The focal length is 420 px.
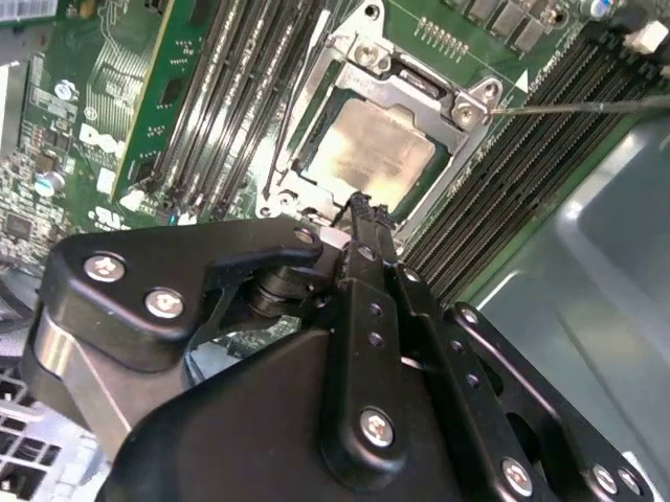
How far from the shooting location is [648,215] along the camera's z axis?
0.513 feet

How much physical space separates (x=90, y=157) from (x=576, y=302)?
21.4 cm

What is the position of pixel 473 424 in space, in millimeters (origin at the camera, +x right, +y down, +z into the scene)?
(24, 31, 72)

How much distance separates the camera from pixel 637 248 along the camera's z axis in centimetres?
15.5

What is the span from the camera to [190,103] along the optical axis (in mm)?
164

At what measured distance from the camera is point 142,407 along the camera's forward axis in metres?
0.062

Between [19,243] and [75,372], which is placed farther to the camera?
[19,243]

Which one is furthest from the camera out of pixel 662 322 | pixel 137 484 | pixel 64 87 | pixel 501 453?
pixel 64 87

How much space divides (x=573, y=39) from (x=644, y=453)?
144 millimetres

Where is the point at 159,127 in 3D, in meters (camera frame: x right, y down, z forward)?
(-0.065, -0.046, 0.156)

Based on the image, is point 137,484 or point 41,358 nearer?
point 137,484

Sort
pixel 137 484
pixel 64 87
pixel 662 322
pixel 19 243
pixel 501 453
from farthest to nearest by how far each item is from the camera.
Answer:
pixel 19 243
pixel 64 87
pixel 662 322
pixel 501 453
pixel 137 484

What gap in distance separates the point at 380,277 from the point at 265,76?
9.6 cm

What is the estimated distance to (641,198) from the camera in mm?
163

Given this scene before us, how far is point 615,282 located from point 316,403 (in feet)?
0.458

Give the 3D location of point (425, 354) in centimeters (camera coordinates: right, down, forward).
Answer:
(2.1, 2.4, 9.3)

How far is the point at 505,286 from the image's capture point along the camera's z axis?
0.683 ft

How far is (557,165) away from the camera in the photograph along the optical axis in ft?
0.595

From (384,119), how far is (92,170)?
13.1 centimetres

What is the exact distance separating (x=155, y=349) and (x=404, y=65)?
5.47 inches

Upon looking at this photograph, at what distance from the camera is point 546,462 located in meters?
0.088

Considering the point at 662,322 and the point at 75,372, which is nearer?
the point at 75,372

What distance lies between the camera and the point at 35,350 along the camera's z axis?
0.238 ft
